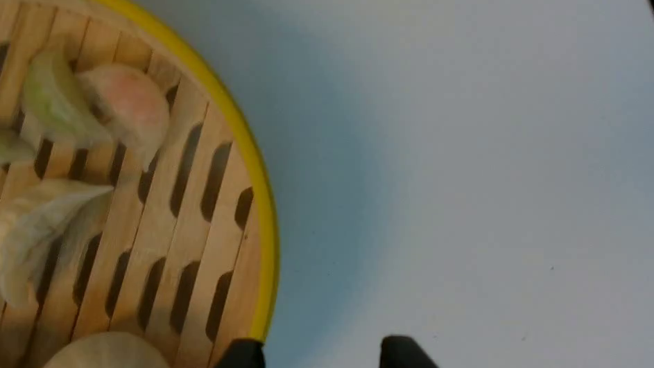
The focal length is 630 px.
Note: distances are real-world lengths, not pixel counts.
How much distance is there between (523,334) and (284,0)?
19.8 centimetres

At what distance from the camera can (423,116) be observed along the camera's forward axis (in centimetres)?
31.0

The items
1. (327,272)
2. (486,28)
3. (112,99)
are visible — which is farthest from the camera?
(486,28)

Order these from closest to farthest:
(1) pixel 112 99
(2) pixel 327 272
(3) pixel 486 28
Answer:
(1) pixel 112 99
(2) pixel 327 272
(3) pixel 486 28

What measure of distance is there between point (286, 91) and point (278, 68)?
11 millimetres

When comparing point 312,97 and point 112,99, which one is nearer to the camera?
point 112,99

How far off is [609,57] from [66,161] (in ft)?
0.87

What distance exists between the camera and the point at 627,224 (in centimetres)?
31.9

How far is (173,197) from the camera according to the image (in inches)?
10.61

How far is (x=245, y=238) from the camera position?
271 millimetres

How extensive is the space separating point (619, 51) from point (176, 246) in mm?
239

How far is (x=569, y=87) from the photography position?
0.32 meters

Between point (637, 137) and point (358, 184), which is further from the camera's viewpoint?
point (637, 137)

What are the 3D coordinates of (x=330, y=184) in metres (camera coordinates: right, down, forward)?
(0.002, 0.000, 0.299)

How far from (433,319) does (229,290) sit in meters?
0.10

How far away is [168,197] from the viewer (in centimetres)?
26.9

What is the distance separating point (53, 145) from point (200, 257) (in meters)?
0.08

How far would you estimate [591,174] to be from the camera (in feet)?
1.05

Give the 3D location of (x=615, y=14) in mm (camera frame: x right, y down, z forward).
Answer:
(145, -85, 331)

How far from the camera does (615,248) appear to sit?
0.32m

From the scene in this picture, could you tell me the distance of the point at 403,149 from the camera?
0.31 metres

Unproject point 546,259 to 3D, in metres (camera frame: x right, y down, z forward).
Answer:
(0.107, 0.037, 0.311)

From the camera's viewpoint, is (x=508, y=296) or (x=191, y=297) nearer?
(x=191, y=297)
